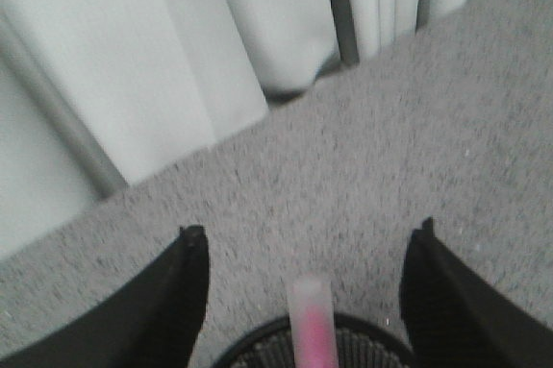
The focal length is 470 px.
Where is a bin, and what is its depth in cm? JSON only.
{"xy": [361, 348], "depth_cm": 16.7}
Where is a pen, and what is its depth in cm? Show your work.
Position in the image: (314, 329)
Edge pixels: (291, 328), (335, 323)
Size in the image = √((335 − 291)² + (328 − 323)²) = 44 px
True size ≈ 1.5 cm
Depth = focal length × true size / size in the image = 470 × 1.5 / 44 = 16.0 cm
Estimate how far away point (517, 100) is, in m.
0.39
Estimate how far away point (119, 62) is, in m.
0.29
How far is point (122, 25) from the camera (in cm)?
27.9
